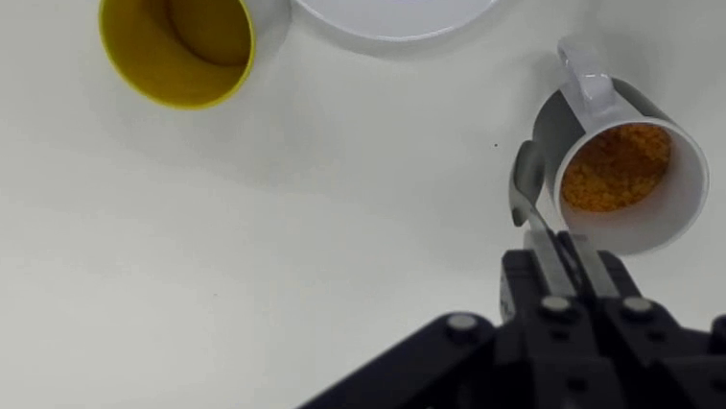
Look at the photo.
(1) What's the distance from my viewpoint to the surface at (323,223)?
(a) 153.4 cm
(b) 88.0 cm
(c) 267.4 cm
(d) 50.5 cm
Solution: d
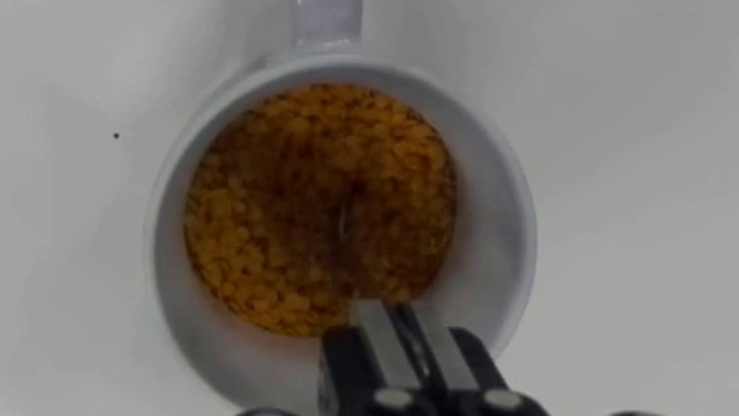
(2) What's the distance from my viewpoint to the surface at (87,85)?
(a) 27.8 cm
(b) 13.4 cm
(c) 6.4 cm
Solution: a
